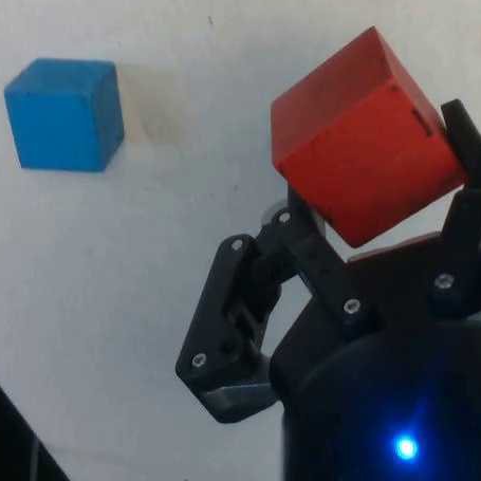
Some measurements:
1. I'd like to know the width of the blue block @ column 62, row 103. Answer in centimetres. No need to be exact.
Around 7 centimeters
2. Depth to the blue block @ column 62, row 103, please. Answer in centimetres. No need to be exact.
Around 36 centimeters
